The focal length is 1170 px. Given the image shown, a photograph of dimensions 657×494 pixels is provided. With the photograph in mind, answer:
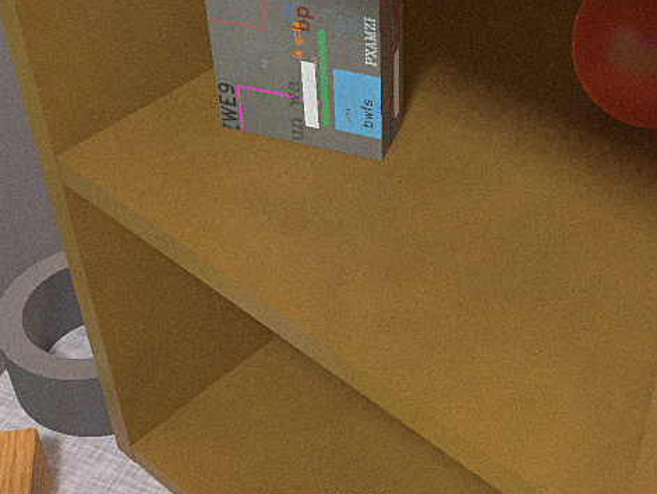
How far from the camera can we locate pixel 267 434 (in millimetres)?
629

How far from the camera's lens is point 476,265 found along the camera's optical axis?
43.7 cm

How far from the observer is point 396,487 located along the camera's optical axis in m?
0.60

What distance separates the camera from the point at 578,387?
1.282 ft

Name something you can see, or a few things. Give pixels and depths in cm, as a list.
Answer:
- box (306, 38): 45.7 cm

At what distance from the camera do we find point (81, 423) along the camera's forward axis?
64.4 cm

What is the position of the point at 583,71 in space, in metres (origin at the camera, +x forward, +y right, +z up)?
(0.476, 0.105, 0.072)

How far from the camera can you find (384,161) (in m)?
0.48

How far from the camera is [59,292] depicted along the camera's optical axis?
0.69 meters

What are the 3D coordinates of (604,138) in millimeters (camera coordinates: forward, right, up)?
(490, 117, 46)

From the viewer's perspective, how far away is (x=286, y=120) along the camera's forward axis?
49.0 centimetres
